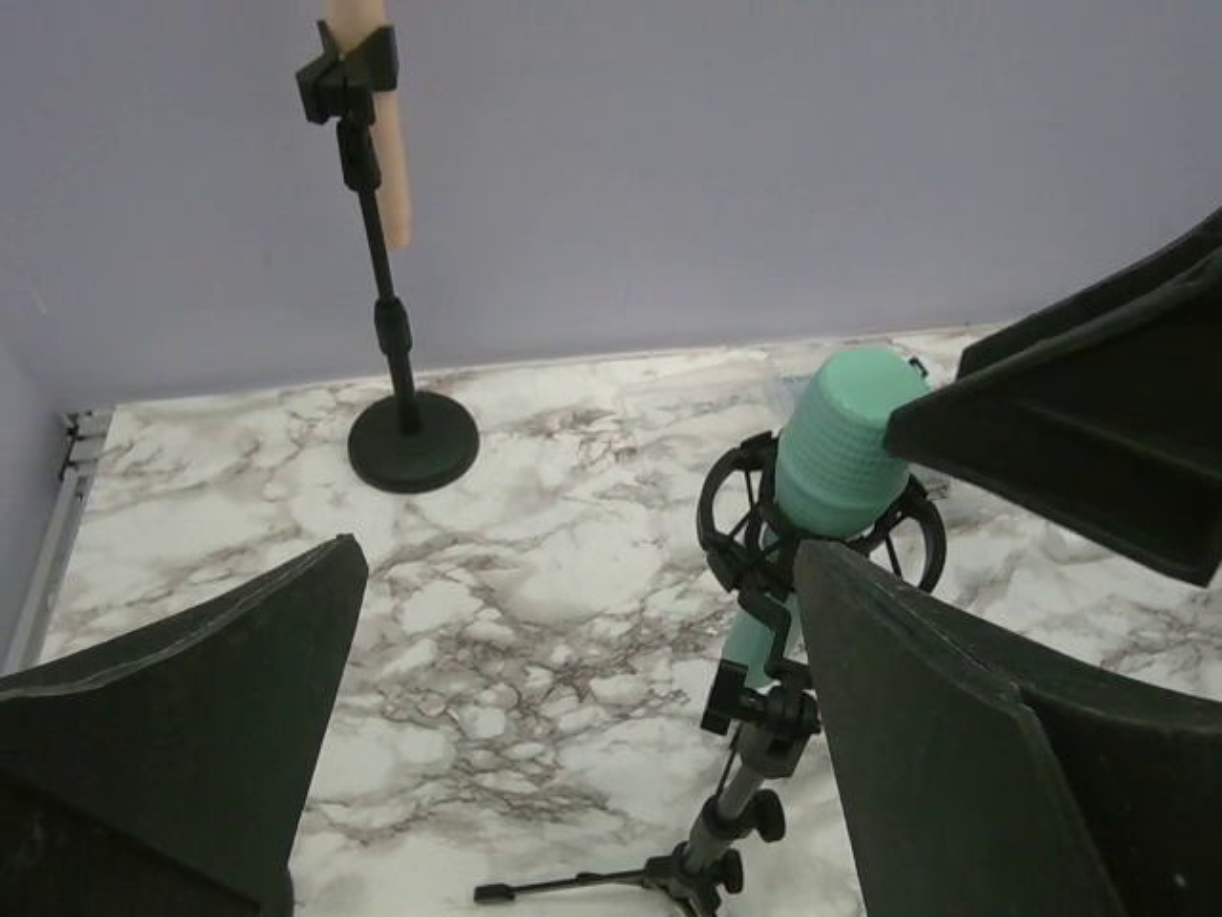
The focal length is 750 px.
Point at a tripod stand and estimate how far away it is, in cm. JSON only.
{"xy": [413, 440], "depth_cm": 63.0}
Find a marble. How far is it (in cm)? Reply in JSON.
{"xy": [516, 736], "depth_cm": 48.9}
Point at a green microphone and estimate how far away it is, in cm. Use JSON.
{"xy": [837, 478], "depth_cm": 24.4}
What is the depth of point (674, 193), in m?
0.634
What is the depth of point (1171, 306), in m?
0.157
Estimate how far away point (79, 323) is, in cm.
60.2
